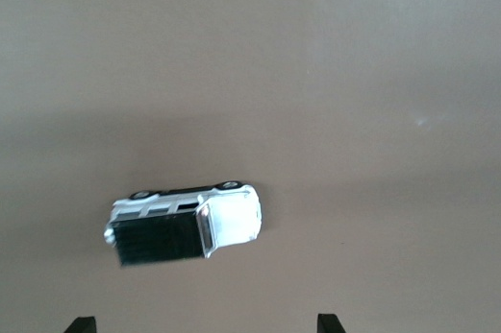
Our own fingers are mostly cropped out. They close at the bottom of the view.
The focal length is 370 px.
range to the toy from gripper tips - 12.3 centimetres.
